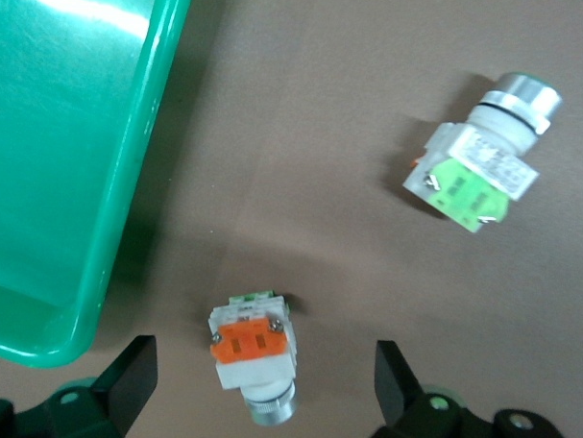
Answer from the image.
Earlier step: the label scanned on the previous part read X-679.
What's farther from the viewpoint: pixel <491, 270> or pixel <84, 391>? pixel <491, 270>
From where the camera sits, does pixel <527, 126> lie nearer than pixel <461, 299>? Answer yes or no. yes
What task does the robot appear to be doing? Probably picking up small parts, perhaps to put in a container
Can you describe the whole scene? Two small white components with silvery round ends lie on a plain brownish-grey surface, one showing an orange panel and the other a bright green one. Part of a glossy green plastic tray fills the upper left. Two black gripper fingers reach in from the bottom edge.
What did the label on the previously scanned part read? X-679
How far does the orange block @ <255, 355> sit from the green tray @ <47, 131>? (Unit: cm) 14.5
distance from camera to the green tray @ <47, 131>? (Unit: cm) 17.5
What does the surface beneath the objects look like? A plain, smooth brownish-grey surface
